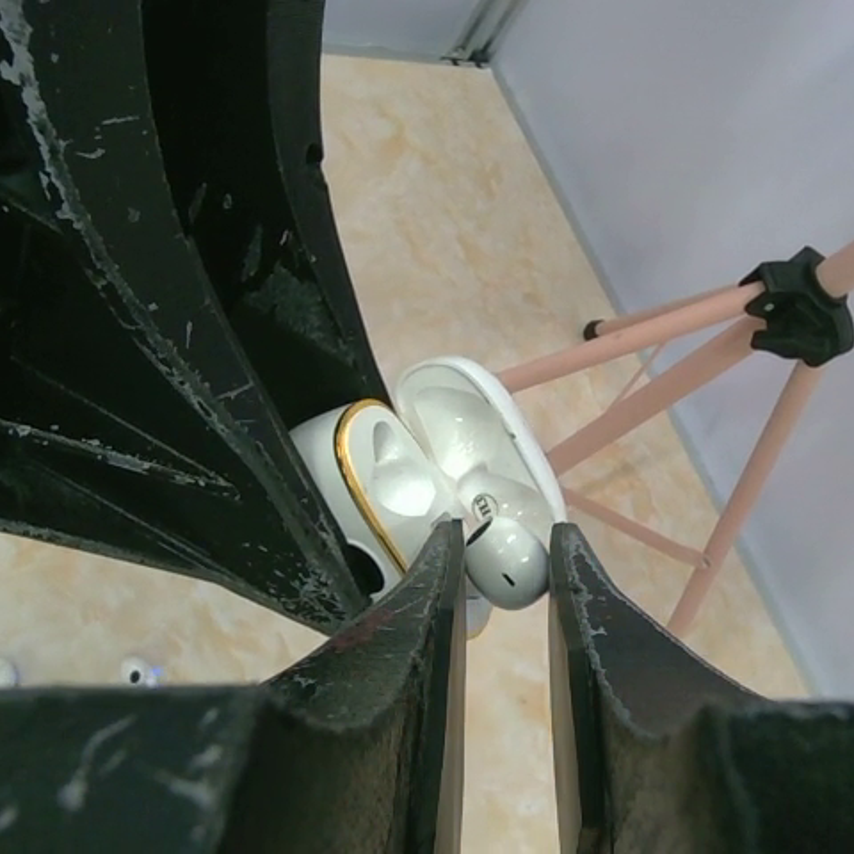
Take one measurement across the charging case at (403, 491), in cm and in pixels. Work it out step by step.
Real size: about 4.1 cm
Edges: (336, 522), (530, 434)
Apparent size = sqrt((530 - 336)^2 + (522 - 434)^2) = 213 px
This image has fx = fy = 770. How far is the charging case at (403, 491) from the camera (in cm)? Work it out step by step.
Depth = focal length * real size / apparent size = 770 * 4.1 / 213 = 14.8 cm
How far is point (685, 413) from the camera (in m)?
0.729
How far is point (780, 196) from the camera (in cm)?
62.5
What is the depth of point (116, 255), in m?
0.102
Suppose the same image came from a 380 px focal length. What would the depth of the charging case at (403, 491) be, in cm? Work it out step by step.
Depth = focal length * real size / apparent size = 380 * 4.1 / 213 = 7.3 cm
